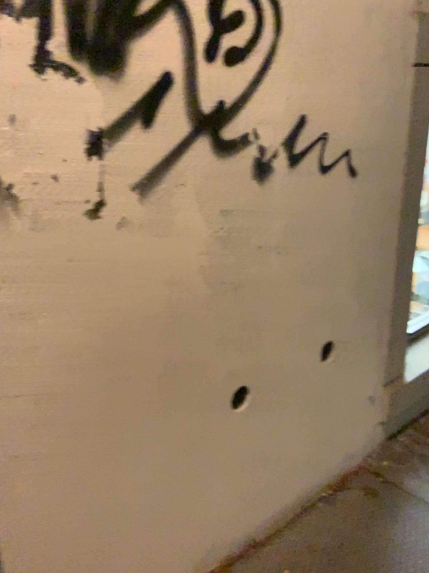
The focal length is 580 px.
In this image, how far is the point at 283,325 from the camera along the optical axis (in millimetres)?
1678

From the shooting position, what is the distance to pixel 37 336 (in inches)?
43.9

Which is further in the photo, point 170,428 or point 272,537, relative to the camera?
point 272,537

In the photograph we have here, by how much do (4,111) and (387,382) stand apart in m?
1.75

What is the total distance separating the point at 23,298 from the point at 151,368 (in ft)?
1.26

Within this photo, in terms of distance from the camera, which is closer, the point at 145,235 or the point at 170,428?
the point at 145,235

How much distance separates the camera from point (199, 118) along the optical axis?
1.26 meters

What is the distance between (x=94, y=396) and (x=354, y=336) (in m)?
1.05

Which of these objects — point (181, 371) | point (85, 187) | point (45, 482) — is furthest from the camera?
point (181, 371)

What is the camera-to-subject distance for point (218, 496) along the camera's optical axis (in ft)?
5.42

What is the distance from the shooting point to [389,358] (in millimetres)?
2199

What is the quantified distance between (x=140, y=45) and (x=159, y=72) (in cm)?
7

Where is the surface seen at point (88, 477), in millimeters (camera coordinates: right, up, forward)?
(-275, -417, 1294)

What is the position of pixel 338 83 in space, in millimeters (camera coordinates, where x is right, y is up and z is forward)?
(341, 559, 1569)

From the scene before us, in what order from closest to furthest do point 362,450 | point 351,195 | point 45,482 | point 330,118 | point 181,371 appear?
1. point 45,482
2. point 181,371
3. point 330,118
4. point 351,195
5. point 362,450

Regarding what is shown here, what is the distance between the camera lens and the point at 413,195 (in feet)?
6.64

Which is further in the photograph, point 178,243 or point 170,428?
point 170,428

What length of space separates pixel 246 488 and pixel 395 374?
0.82 m

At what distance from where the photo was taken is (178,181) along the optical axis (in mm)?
1263

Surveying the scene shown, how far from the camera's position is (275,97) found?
1.41 metres

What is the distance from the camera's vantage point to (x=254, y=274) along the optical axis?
152 centimetres

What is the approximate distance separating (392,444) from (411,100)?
130cm

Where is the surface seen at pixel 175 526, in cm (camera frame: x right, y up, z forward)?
(-10, -63, 155)
